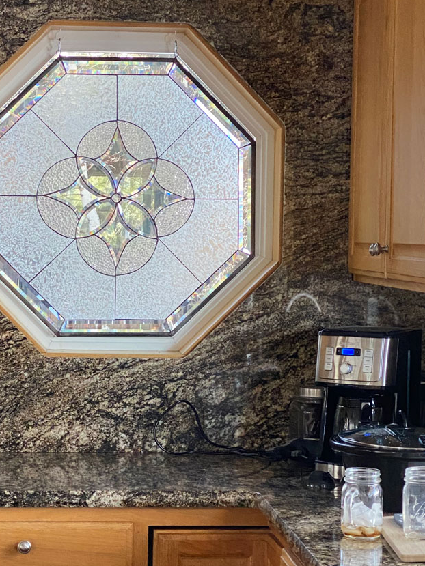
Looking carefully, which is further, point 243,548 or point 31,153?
point 31,153

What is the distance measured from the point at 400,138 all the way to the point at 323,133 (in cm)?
55

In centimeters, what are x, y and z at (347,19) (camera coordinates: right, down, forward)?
(40, -77, 307)

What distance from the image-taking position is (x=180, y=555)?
2.53 m

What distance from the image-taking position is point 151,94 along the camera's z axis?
122 inches

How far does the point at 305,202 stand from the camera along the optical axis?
309 centimetres

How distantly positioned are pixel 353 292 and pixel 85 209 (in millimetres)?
846

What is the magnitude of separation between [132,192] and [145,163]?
97mm

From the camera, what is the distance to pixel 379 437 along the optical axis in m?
2.37

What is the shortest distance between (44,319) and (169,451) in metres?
0.54

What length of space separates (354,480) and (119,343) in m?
1.17

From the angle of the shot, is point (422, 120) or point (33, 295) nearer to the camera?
point (422, 120)

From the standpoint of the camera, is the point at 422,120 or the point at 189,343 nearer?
the point at 422,120

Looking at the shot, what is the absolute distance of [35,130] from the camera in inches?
120

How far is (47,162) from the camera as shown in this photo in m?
3.07

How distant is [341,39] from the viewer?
308 cm

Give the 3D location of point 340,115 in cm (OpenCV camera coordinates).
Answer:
(38, -50, 309)

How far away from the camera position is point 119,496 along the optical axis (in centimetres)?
250

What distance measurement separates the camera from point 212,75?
3.07 metres

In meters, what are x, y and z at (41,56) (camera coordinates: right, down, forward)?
(-0.50, -0.66, 3.01)

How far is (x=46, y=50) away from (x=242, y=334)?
1019 mm
